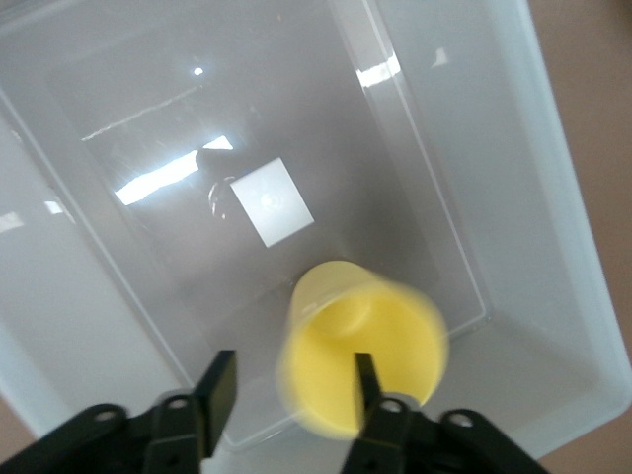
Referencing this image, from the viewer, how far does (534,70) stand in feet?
0.517

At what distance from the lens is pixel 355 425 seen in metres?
0.176

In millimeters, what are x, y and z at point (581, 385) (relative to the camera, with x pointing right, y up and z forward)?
(140, -77, 202)

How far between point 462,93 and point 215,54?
0.466 ft

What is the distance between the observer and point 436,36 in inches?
8.23

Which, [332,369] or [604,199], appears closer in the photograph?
[332,369]

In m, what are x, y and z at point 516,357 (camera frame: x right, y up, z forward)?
(0.123, -0.073, 0.236)

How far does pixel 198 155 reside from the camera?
0.230 meters

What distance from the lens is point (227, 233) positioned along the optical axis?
24.1cm

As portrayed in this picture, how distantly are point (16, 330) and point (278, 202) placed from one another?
0.145 metres

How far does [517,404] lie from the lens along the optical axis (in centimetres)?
20.9

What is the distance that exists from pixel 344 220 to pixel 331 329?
71 millimetres

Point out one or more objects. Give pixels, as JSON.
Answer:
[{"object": "cup", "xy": [360, 346]}]

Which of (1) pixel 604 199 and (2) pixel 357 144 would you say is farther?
(1) pixel 604 199

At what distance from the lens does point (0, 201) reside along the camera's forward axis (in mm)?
186

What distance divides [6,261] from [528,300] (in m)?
0.279

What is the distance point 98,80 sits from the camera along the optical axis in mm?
214

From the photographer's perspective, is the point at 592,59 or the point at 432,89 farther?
the point at 592,59
